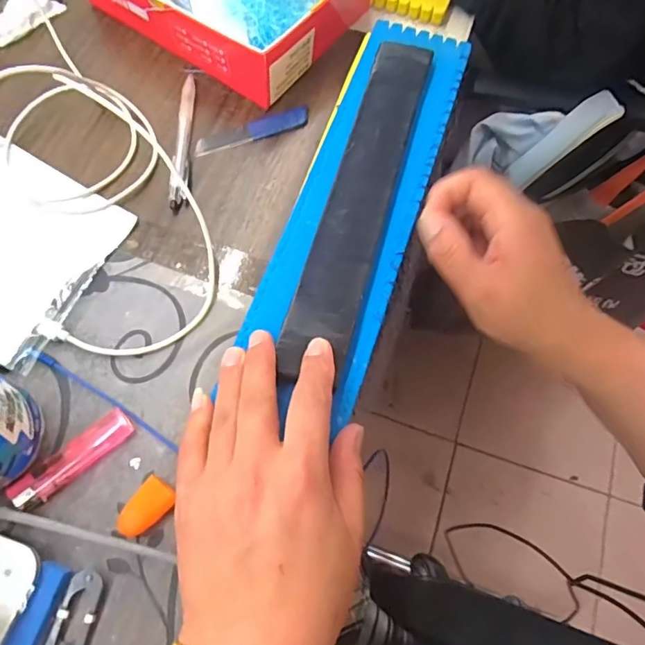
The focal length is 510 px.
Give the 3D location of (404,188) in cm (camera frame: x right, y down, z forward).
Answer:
(5.7, -9.2, 35.0)

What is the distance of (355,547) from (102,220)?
0.298m

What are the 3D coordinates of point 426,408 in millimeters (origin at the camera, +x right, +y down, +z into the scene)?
(212, 174, 1030)

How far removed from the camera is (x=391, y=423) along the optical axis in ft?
3.249

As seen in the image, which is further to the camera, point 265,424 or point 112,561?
point 112,561

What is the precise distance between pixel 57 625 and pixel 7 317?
197mm

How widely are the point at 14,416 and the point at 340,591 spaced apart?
20.2cm

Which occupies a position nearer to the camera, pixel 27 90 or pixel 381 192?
pixel 381 192

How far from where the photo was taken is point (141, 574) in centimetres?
30.3

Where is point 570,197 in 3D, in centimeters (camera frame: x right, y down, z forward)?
(29.9, -15.1, 61.0)

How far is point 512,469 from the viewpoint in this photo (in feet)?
3.171

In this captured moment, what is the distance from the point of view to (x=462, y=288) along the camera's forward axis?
298 mm

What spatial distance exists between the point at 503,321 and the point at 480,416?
0.791 metres

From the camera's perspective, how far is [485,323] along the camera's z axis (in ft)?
0.992

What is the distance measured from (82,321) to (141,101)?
20.3 cm

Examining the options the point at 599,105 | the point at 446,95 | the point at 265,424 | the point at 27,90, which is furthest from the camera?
the point at 599,105

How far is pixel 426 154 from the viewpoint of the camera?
1.195ft

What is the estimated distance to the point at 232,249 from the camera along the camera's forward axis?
0.383 meters

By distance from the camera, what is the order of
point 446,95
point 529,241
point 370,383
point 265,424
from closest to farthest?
1. point 265,424
2. point 529,241
3. point 446,95
4. point 370,383

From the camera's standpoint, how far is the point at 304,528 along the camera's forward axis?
22.2 cm

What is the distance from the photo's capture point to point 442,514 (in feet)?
3.060

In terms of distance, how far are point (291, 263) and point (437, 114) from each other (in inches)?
6.58

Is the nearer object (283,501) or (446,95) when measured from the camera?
(283,501)
